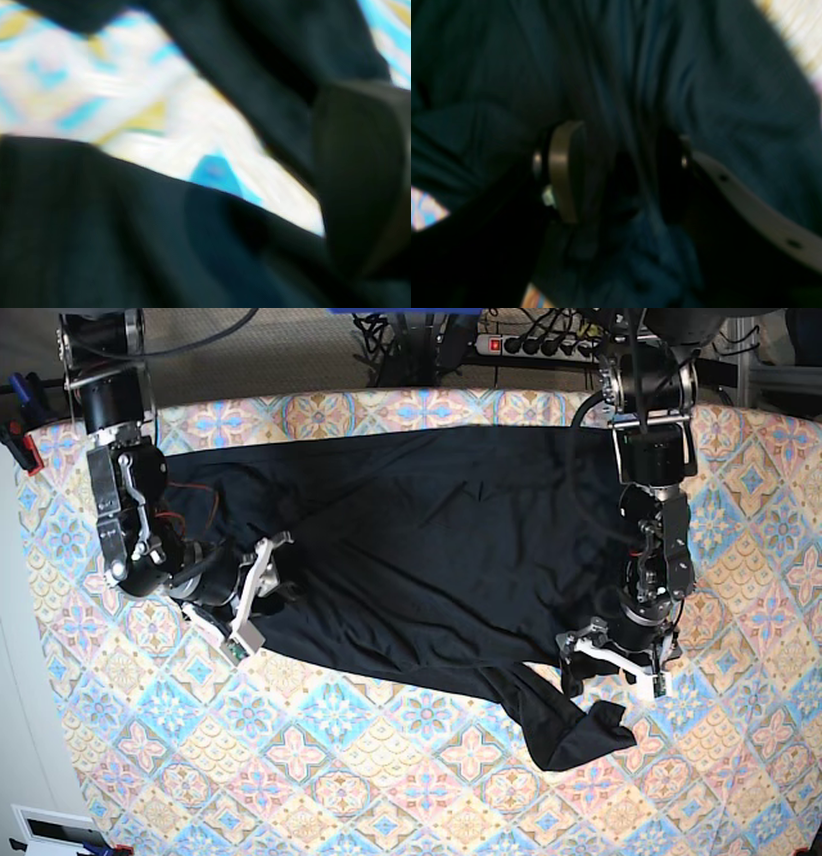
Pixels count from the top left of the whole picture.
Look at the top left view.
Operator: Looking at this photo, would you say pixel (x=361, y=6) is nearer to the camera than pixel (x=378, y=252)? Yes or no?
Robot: No.
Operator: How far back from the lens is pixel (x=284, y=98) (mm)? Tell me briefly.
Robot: I'd say 197 mm.
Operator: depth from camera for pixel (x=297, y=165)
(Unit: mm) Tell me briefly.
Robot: Close to 187 mm.
